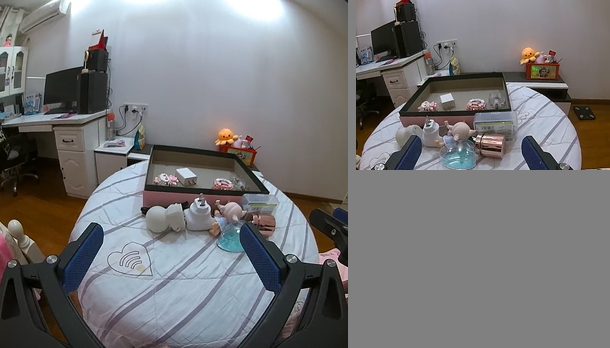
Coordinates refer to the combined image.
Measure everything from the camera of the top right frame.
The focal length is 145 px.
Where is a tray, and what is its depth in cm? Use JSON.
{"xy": [450, 113], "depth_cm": 32.1}
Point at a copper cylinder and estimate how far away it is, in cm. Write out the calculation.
Location: (490, 145)
Edges: (475, 144), (505, 146)
Span in the image = √((505 - 475)² + (146 - 144)²) = 30 px
True span ≈ 5.5 cm
Depth = focal length · true span / span in the image = 145 · 5.5 / 30 = 26.6 cm
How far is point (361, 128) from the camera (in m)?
1.52
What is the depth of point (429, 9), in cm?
137.3
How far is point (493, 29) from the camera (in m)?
1.36
